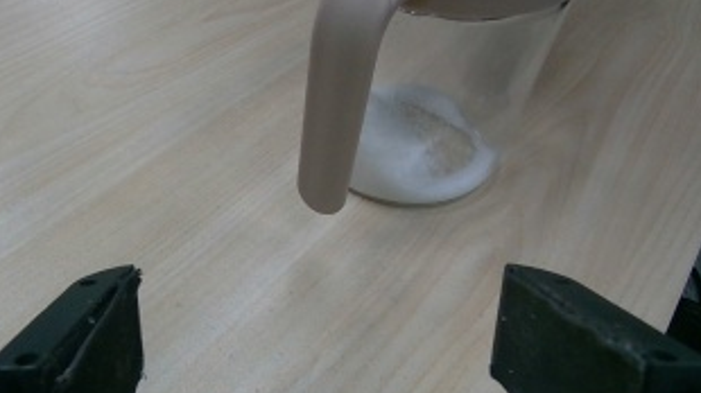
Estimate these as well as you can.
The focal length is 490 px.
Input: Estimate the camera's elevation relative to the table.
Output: About 14 cm.
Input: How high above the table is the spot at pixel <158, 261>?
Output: About 0 cm.
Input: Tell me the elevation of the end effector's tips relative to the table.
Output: About 5 cm.
